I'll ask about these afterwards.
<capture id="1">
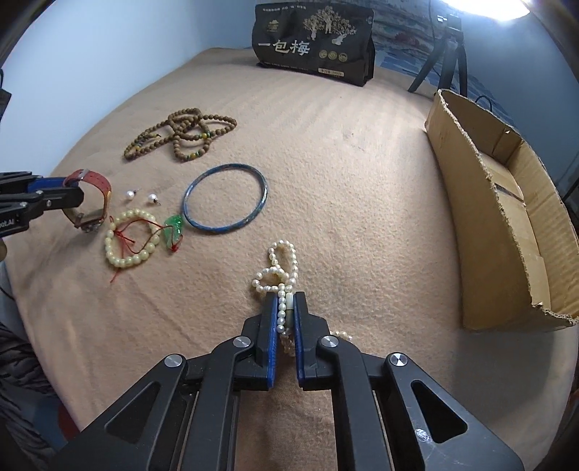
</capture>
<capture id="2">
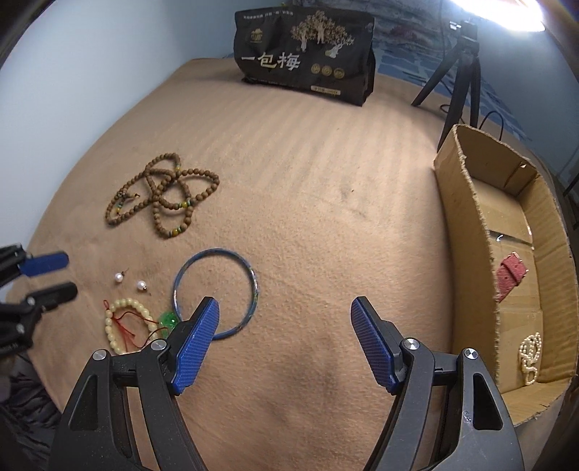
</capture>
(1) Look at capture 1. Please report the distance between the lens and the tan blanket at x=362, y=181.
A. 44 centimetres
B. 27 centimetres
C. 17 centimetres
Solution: C.
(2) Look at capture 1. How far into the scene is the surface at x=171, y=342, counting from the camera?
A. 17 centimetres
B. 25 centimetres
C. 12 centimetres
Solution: C.
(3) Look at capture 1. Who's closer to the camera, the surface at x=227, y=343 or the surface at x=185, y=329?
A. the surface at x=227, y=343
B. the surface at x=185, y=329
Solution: A.
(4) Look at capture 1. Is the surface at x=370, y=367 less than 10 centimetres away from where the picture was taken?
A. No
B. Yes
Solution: B.
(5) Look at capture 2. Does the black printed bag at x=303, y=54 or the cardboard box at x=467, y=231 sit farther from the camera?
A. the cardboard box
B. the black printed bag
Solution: B.
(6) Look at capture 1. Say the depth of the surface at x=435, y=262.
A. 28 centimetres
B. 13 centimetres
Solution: B.
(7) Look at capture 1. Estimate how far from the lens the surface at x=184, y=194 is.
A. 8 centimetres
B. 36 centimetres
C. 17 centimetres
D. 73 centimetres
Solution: C.
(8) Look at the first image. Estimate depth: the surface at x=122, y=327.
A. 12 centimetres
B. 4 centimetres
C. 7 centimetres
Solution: A.
